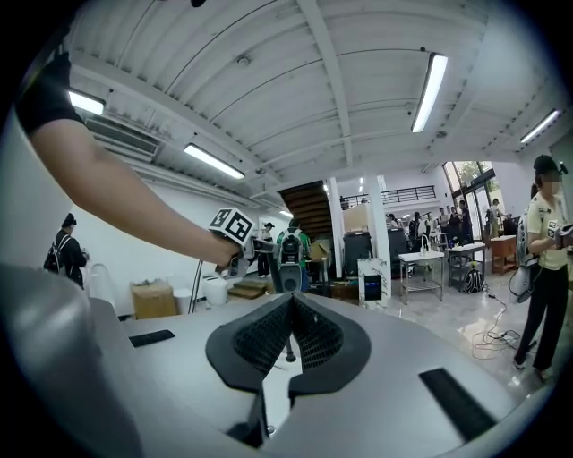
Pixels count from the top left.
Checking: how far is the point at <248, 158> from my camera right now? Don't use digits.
Two hundred eighteen centimetres.

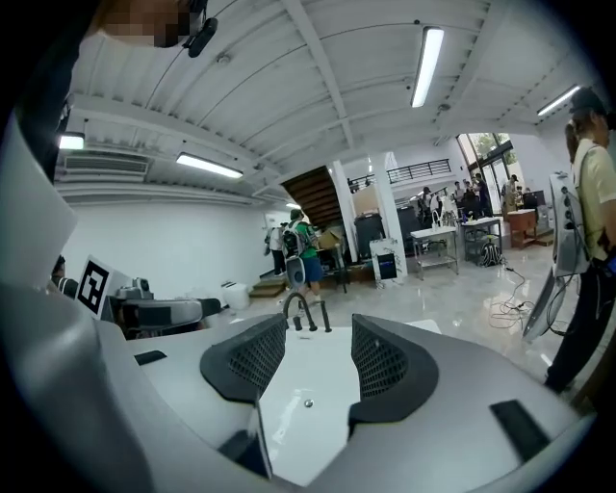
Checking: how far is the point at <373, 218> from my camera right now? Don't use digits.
Two hundred eighty-nine centimetres.

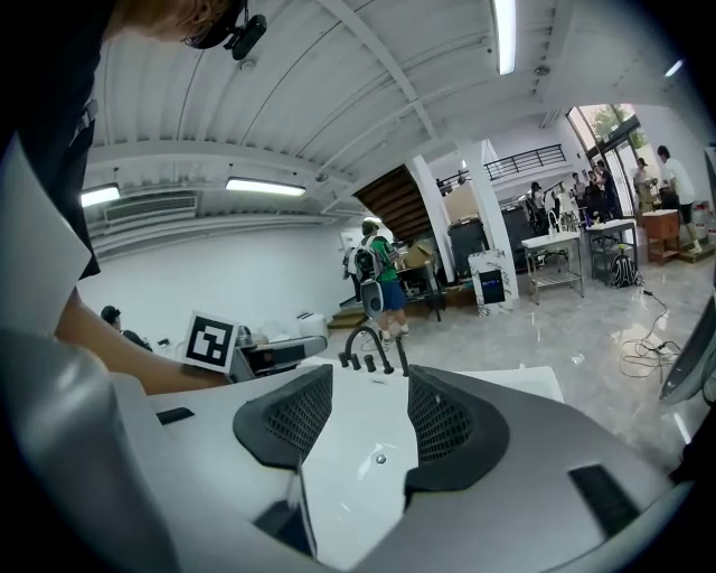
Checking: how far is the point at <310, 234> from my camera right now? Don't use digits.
Four hundred ten centimetres.

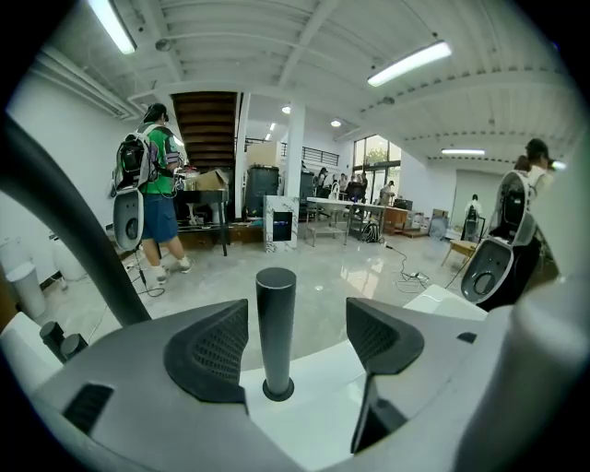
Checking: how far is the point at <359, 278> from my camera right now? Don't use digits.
One hundred forty-seven centimetres.

